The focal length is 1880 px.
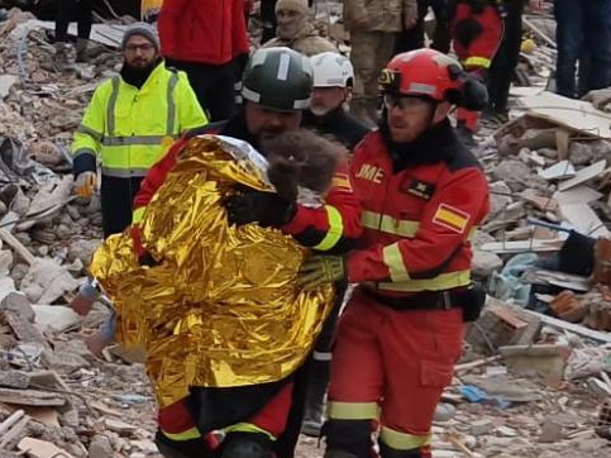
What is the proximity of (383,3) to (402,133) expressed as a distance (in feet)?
27.4

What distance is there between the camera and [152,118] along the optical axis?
10.3 m

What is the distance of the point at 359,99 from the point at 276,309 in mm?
8683

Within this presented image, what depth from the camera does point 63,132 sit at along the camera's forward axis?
48.6 ft

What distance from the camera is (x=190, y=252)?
635 cm

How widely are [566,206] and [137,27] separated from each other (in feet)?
13.3

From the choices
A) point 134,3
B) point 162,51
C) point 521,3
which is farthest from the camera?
point 134,3

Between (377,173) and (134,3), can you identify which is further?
(134,3)

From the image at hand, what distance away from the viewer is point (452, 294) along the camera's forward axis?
22.0 ft

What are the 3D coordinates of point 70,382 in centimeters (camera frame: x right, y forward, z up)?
(-122, 972, -80)

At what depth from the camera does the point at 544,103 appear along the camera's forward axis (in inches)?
594

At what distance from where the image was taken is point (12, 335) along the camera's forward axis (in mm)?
10295

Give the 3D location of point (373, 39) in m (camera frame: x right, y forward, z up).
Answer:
(0.55, 15.11, 1.52)

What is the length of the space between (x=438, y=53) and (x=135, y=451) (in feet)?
8.81

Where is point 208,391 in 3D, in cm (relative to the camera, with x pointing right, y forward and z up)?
(-33, 635, -55)

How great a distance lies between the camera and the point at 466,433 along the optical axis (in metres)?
9.72

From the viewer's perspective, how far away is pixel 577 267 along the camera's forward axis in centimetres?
1217

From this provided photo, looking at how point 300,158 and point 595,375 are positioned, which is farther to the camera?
point 595,375

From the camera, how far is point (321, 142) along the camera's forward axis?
6291 millimetres

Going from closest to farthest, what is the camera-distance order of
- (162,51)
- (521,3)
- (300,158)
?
1. (300,158)
2. (162,51)
3. (521,3)

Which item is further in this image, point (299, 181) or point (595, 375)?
point (595, 375)

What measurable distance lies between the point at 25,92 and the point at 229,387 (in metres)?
9.86

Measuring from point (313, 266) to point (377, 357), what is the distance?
0.48 meters
